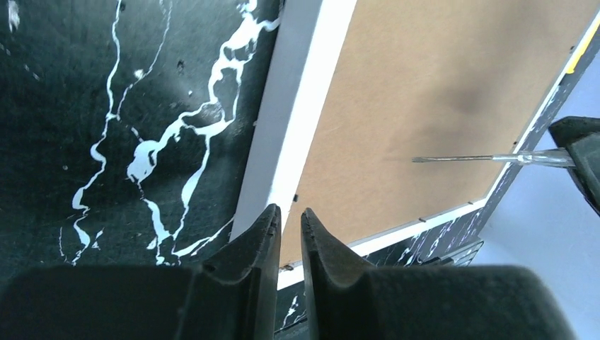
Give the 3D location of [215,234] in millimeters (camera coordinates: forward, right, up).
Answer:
(184, -48, -37)

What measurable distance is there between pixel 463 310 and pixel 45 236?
153 mm

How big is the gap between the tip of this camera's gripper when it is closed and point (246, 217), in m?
0.038

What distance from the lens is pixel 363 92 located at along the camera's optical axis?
0.573ft

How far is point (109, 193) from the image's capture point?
0.132 meters

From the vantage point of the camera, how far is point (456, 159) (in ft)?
1.026

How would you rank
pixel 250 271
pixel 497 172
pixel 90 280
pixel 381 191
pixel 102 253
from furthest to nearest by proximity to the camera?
pixel 497 172
pixel 381 191
pixel 102 253
pixel 250 271
pixel 90 280

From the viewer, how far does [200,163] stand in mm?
153

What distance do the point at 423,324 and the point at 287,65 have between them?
0.129 m

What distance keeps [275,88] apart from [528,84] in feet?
1.114

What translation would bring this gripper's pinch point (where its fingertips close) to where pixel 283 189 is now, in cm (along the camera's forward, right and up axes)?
(1.3, -0.4, 0.9)

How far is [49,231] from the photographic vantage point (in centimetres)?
12.5

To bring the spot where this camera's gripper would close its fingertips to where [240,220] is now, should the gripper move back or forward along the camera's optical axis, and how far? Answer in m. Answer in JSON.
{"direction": "forward", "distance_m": 0.032}

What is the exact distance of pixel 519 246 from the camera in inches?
27.83

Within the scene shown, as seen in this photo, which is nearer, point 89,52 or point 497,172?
point 89,52

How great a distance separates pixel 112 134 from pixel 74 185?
2.6 cm

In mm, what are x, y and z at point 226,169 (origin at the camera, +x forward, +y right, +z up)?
(165, -37, 2)

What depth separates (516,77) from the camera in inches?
12.10

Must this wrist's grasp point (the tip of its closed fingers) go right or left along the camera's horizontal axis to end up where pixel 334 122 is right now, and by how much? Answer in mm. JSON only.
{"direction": "right", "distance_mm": 25}

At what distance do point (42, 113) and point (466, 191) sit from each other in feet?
1.389

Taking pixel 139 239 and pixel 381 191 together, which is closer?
pixel 139 239

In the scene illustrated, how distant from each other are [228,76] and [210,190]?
0.062 metres

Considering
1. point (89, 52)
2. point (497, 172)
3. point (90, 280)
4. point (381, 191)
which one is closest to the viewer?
point (90, 280)

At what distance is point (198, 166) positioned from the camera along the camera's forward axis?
0.504ft

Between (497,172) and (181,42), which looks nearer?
(181,42)

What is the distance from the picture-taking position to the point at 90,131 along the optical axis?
116 mm

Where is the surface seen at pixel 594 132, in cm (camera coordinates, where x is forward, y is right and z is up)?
(17.2, 17.0, 2.3)
